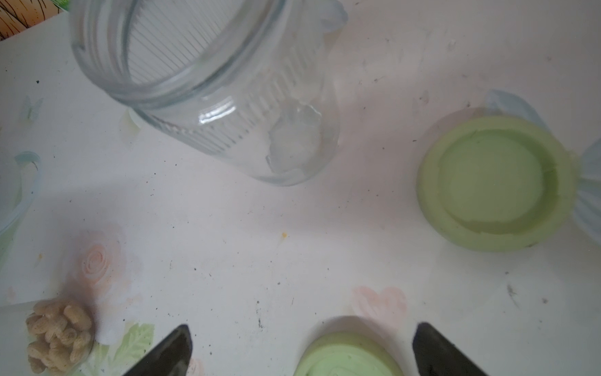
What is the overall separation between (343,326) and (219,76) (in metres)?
0.166

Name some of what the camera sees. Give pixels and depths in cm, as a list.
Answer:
- pale green lid (349, 368): 14.8 cm

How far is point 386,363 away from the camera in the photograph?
5.53 inches

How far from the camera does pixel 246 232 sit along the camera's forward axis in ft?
0.650

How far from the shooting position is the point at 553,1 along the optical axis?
0.166 metres

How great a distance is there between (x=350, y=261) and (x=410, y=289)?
44 millimetres

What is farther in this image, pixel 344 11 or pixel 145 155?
pixel 145 155

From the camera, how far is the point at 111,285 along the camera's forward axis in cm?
23.0

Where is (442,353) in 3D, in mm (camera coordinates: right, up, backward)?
(47, -52, -73)

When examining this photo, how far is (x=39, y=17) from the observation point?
0.345 metres

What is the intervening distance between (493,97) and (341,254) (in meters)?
0.150

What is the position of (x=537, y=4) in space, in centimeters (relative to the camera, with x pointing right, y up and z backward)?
(16.7, 12.0, -16.9)

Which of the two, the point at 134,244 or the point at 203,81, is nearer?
the point at 203,81

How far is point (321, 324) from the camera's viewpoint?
0.168m

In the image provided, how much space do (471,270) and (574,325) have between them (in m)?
0.056

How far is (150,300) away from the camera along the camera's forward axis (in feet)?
0.701

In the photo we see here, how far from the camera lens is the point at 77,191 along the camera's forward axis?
0.880 ft

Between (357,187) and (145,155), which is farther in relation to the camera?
(145,155)
